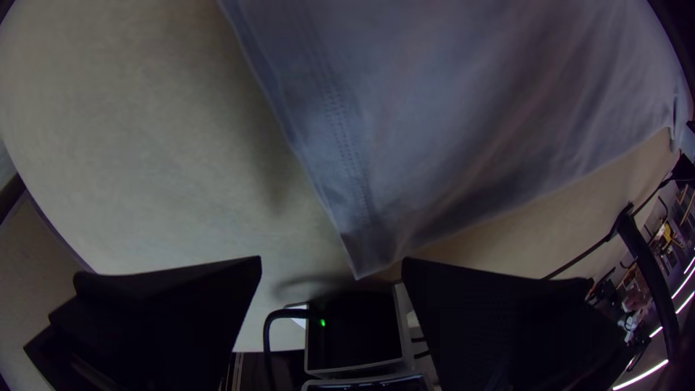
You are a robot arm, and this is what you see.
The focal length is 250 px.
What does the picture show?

A wide-angle wrist-camera view shows a pale grey piece of fabric on a light, cream-coloured surface, with two dark gripper fingers at the bottom edge.

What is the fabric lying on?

A light, cream-coloured surface

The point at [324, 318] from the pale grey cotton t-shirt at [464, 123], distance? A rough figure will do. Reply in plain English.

The distance of the point at [324, 318] from the pale grey cotton t-shirt at [464, 123] is about 152 millimeters.

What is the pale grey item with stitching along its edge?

It is a piece of cloth, probably a garment such as a T-shirt.

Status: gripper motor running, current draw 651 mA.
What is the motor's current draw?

The gripper motor is drawing 651 mA.

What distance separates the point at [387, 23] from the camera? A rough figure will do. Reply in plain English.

From the lens, the point at [387, 23] is about 66 millimeters away.

